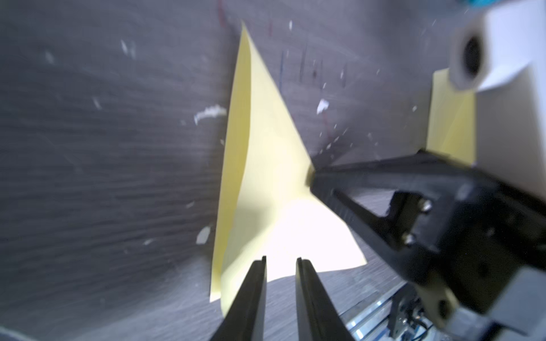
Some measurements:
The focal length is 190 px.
Input: To aim at the yellow paper seen at column 266, row 165, where should the TCP go, across and up or down in centimetres? Format: JSON Positive means left and down.
Output: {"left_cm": 0.6, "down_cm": -3.7}
Input: Could you estimate how far the yellow paper seen at column 266, row 165 is from the camera in centimetres? Format: JSON
Output: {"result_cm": 11.3}
